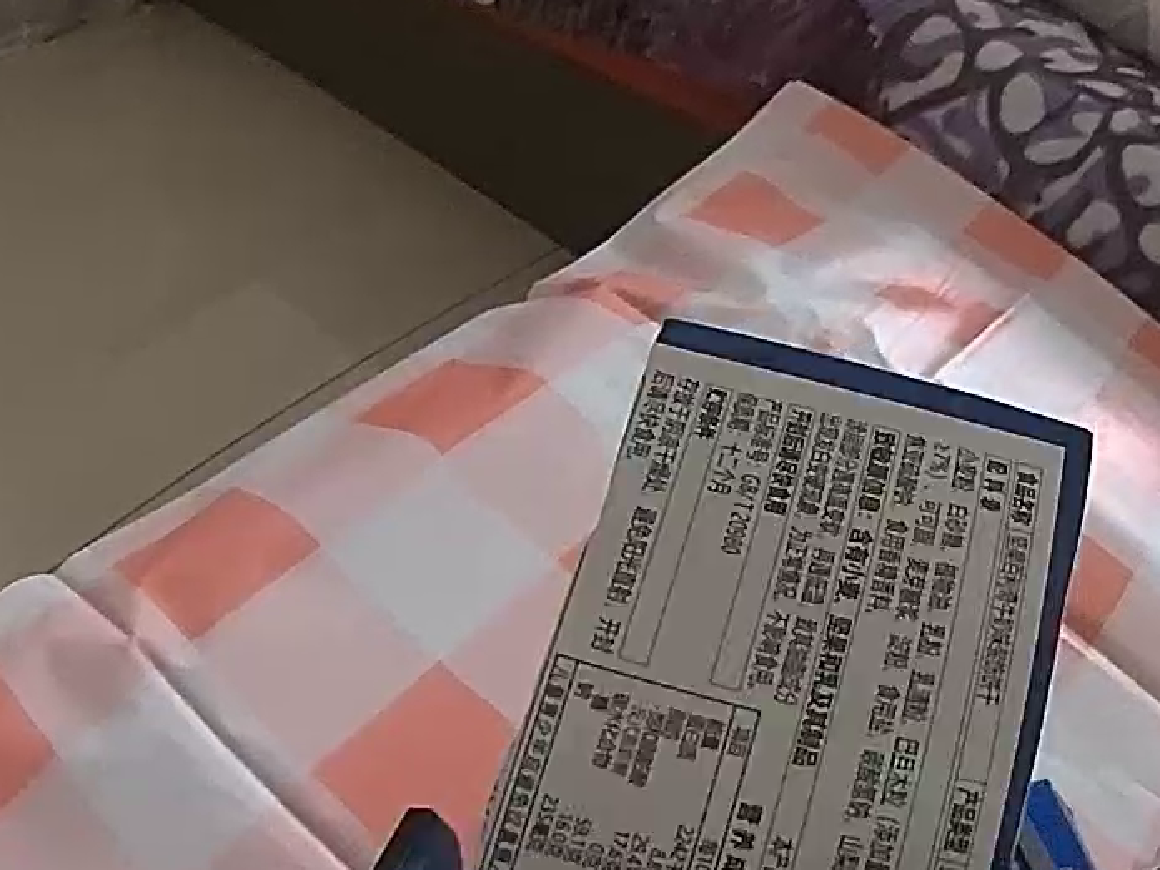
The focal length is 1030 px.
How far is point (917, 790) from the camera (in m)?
0.107
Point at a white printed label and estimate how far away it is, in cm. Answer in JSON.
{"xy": [748, 807], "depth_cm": 10.5}
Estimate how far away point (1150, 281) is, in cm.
53.1
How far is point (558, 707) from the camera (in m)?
0.111
